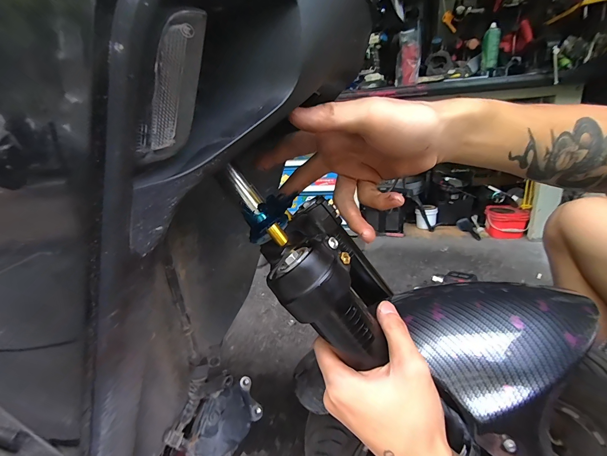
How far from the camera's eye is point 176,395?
0.39 meters

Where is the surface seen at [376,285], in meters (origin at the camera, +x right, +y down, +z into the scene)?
(0.106, 0.083, 0.432)

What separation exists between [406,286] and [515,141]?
1014mm

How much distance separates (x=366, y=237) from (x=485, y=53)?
142.5cm

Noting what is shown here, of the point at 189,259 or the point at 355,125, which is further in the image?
the point at 189,259

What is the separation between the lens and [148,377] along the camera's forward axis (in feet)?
1.18

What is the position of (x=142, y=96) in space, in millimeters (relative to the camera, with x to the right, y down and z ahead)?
(-70, -57, 129)

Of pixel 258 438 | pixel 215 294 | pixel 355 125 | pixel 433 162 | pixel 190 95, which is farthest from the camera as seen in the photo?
pixel 258 438

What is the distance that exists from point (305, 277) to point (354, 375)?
89 mm

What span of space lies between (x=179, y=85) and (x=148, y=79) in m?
0.01

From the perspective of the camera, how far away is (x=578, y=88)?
1.29 m

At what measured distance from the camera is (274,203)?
0.989 ft

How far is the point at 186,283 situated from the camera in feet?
1.39

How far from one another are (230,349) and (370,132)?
0.86m

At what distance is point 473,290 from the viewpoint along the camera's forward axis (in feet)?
1.11

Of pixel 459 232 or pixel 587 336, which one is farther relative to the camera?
pixel 459 232

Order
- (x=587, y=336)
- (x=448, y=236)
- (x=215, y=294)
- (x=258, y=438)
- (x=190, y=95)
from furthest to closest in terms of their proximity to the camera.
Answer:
(x=448, y=236) → (x=258, y=438) → (x=215, y=294) → (x=587, y=336) → (x=190, y=95)

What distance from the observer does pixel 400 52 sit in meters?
1.25

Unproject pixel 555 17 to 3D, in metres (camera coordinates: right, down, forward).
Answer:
(1.188, -0.990, 1.397)

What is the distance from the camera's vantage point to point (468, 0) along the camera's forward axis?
1.52m

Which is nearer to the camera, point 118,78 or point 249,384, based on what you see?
point 118,78

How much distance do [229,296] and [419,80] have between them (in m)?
1.22

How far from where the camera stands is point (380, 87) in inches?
50.58
